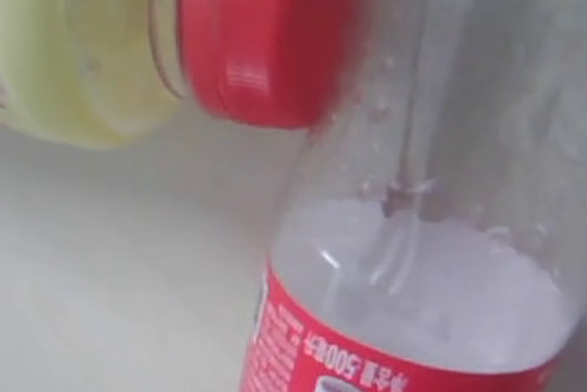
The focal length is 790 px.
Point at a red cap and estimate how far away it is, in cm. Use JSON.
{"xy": [267, 26], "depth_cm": 12.9}
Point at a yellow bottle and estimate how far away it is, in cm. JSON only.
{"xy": [62, 51], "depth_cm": 13.5}
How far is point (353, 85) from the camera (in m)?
0.135
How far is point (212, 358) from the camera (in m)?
0.232
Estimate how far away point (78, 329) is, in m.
0.247
